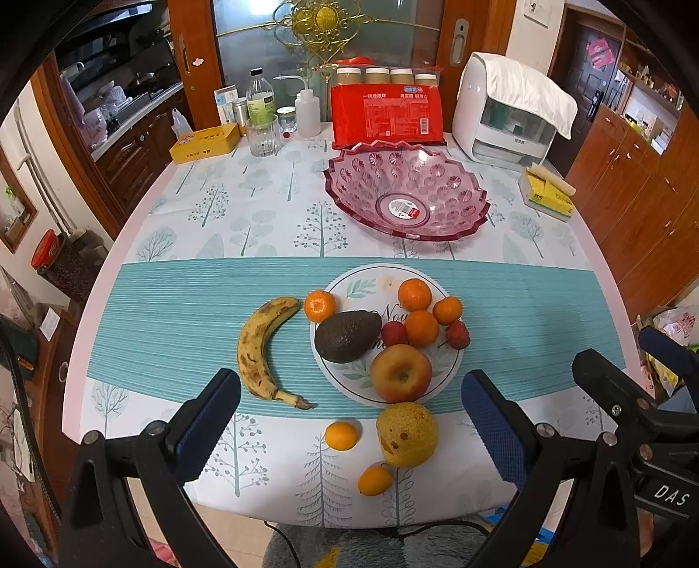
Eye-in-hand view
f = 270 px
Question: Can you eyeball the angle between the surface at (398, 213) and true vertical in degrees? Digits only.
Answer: 89

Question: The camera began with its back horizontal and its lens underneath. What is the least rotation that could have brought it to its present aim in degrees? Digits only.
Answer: 33

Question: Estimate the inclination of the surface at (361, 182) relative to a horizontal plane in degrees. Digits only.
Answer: 39

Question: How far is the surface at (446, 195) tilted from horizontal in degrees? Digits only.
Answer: 38

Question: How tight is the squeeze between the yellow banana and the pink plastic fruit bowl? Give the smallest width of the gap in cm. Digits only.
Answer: 13.8

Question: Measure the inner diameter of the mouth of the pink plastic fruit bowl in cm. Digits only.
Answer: 25.8

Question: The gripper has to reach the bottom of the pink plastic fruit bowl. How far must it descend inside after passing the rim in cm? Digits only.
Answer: 6.7

